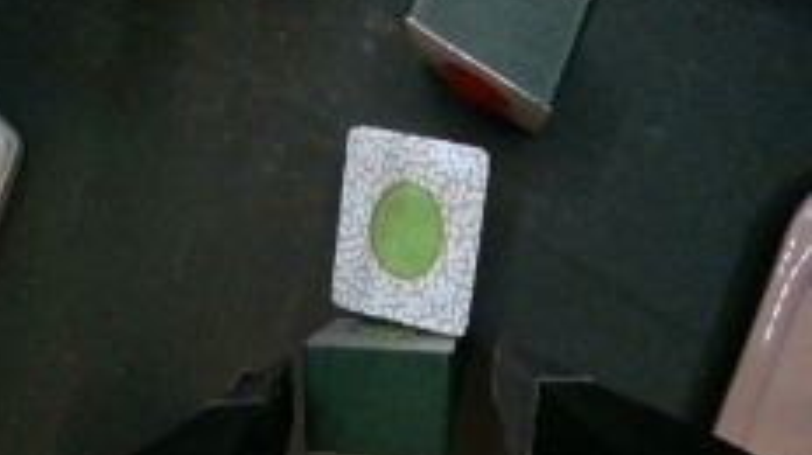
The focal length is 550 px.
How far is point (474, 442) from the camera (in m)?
0.16
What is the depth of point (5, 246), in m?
0.19
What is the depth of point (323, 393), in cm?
13.2
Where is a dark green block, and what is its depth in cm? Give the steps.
Pixel: (376, 390)
Edges: (306, 392), (453, 392)
Apparent span = 453 - 306 = 147 px
Real span ≈ 3.5 cm
Depth = focal length × real span / apparent span = 550 × 3.5 / 147 = 13.1 cm
